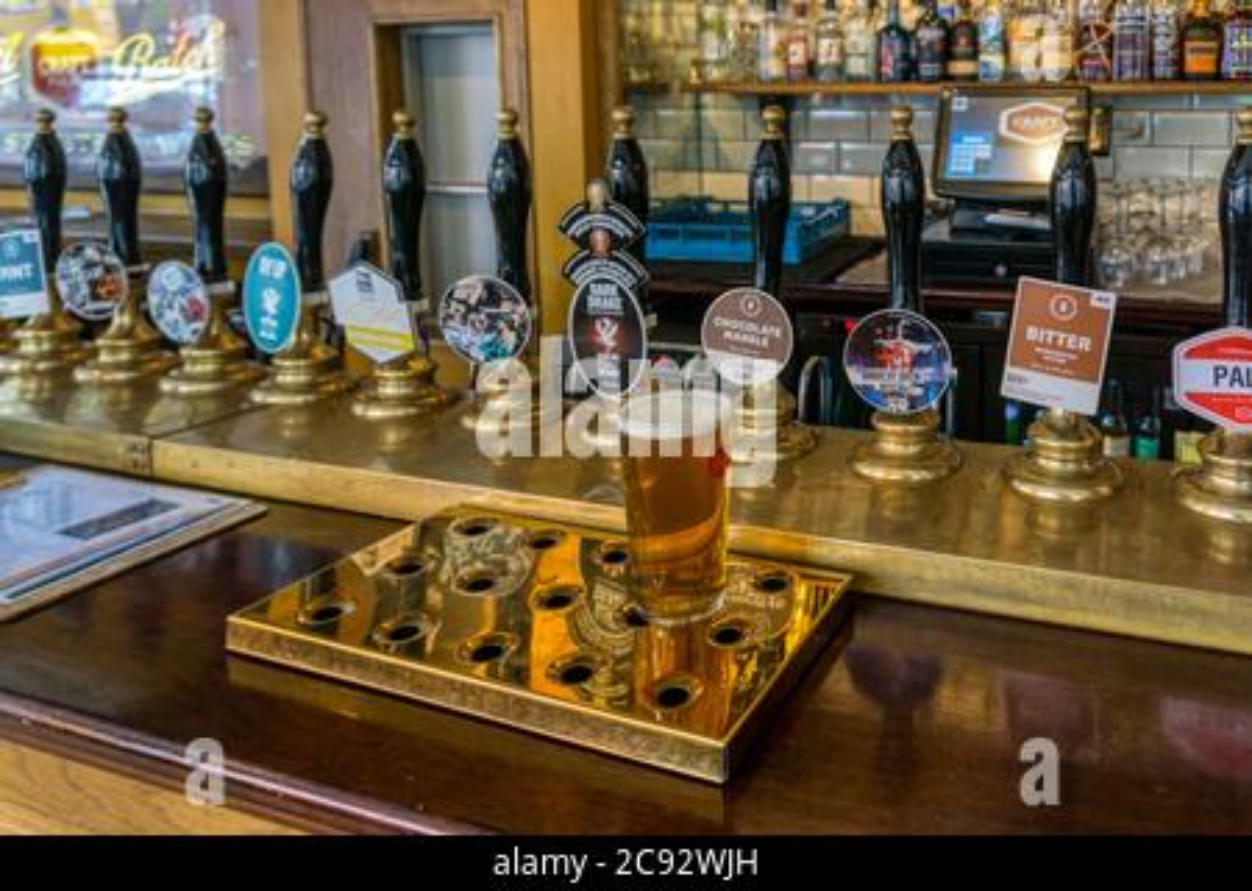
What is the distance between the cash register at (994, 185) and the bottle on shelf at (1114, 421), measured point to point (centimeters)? 47.4
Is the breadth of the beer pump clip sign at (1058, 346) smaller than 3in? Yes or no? no
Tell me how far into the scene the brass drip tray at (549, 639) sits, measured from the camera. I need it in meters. 1.476
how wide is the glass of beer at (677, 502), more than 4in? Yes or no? no
